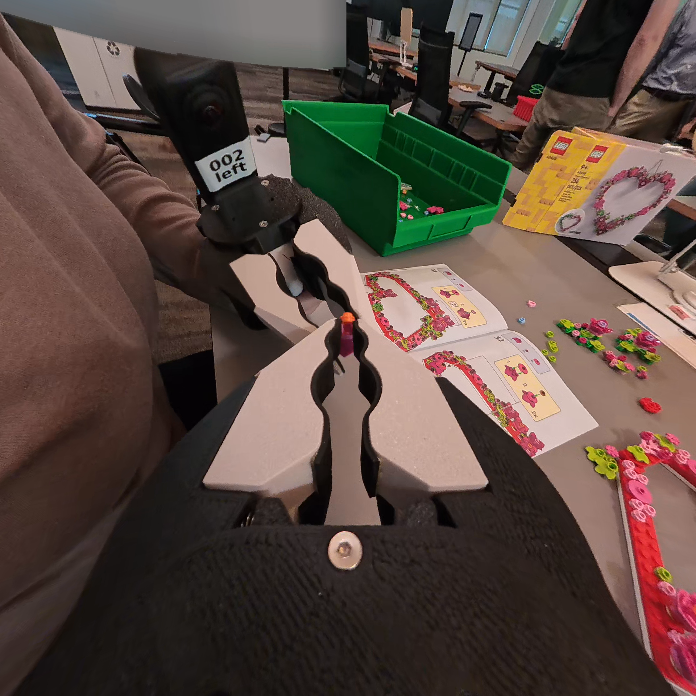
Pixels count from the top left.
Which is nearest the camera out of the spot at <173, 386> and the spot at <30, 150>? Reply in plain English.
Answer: Measured from the camera, the closer of the spot at <173, 386> and the spot at <30, 150> is the spot at <30, 150>.
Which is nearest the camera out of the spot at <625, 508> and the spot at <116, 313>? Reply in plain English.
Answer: Measured from the camera, the closer of the spot at <625, 508> and the spot at <116, 313> is the spot at <116, 313>.
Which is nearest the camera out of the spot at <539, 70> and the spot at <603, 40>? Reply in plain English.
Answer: Measured from the camera, the closer of the spot at <539, 70> and the spot at <603, 40> is the spot at <603, 40>.
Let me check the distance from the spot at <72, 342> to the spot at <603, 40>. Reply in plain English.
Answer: In the real scene, the spot at <72, 342> and the spot at <603, 40> are separated by 2.374 m, point to point.
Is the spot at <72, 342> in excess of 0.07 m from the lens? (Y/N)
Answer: Y
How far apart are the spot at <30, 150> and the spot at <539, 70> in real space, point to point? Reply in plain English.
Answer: Measured point to point, the spot at <30, 150> and the spot at <539, 70> are 2.741 m apart.
